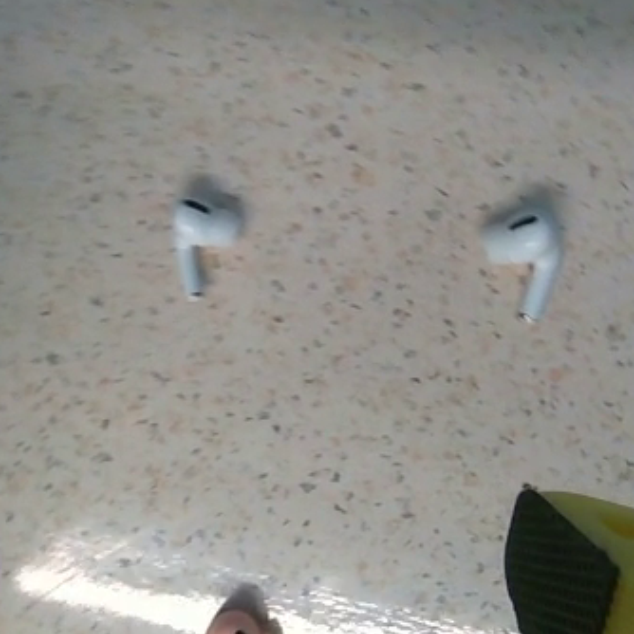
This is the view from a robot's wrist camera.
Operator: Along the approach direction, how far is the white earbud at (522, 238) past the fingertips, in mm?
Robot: 119 millimeters or so.
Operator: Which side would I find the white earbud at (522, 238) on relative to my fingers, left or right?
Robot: My answer: right.
